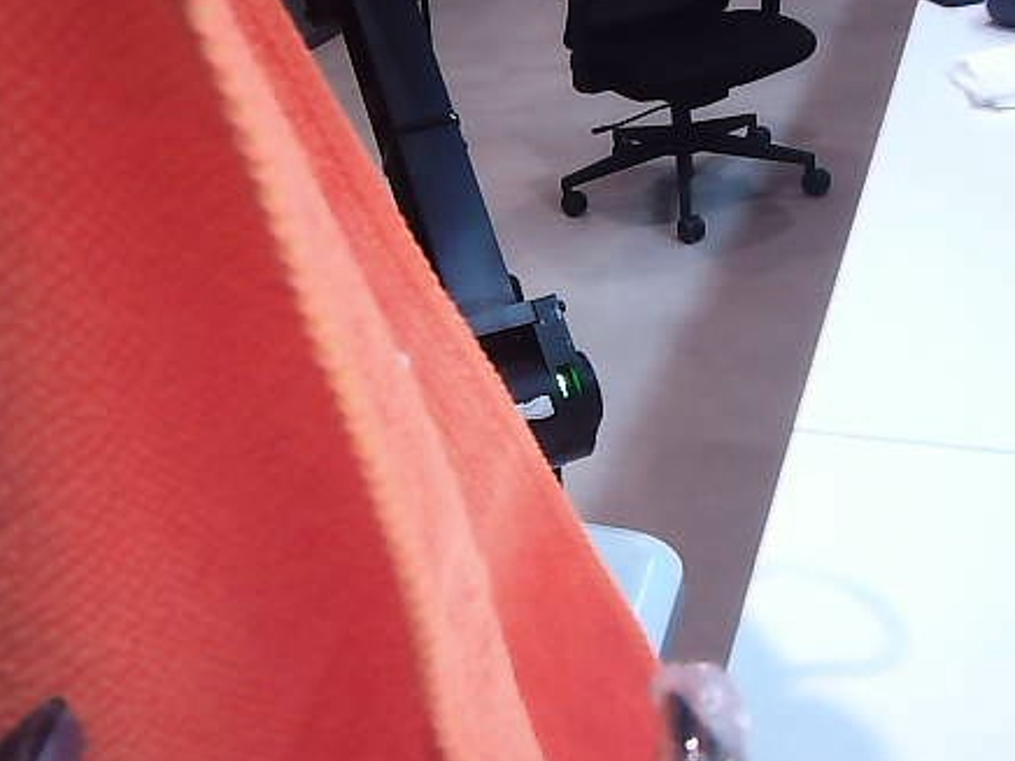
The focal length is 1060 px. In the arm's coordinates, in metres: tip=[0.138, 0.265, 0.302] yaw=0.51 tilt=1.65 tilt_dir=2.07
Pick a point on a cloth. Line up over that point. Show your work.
Cloth: at (410, 608)
Spot straight below the gripper: below the image
Gap right in the image: about 0.003 m
Gap up in the image: about 0.006 m
Image right, in the arm's axes = (cos(yaw), sin(yaw)) = (cos(0.51), sin(0.51)) = (0.873, 0.488)
Image up, in the arm's axes = (-sin(yaw), cos(yaw)) = (-0.488, 0.873)
Move = gap right * image right + gap up * image up = 0.003 * (0.873, 0.488) + 0.006 * (-0.488, 0.873) = (0.000, 0.007) m
Goal = tip + move = (0.138, 0.265) + (0.000, 0.007) = (0.138, 0.272) m
Distance to move = sqrt(0.000^2 + 0.007^2) = 0.007 m
Already lined up (within 0.02 m)? 0.007 < 0.02, so yes
